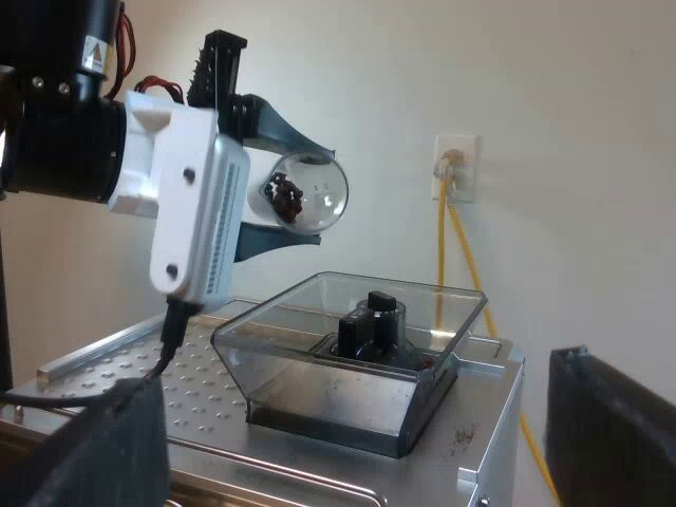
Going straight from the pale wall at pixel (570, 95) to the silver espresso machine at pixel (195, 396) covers 928 mm.
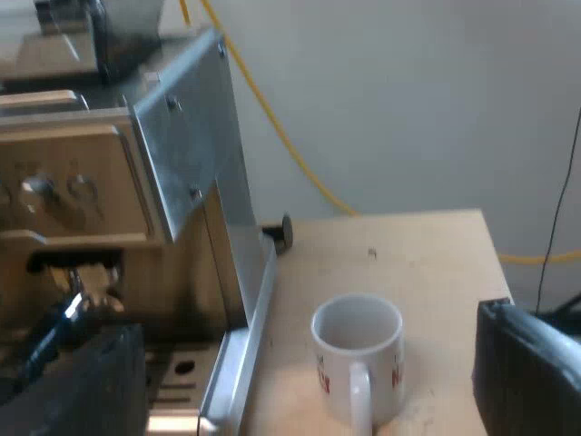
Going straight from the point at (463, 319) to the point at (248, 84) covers 807 mm.
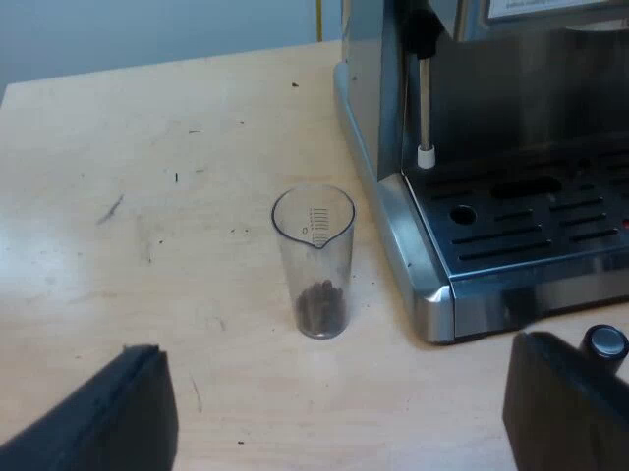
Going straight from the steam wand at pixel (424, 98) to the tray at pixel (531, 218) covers 118 mm.
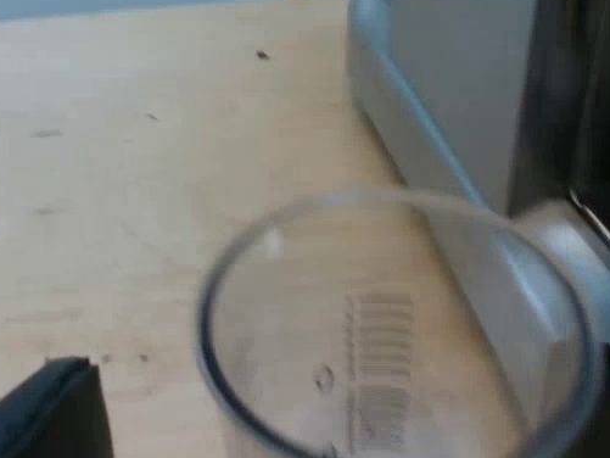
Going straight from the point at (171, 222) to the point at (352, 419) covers 120 mm.
